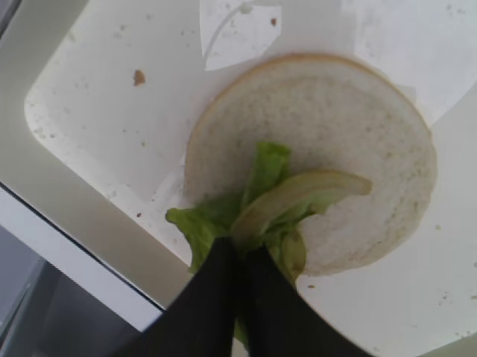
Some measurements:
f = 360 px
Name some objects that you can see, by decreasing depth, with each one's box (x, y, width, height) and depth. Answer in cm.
1. white tray: [0, 0, 477, 357]; 15.9 cm
2. brown crumb: [133, 69, 12, 17]; 15.2 cm
3. round white tortilla: [185, 54, 252, 221]; 13.1 cm

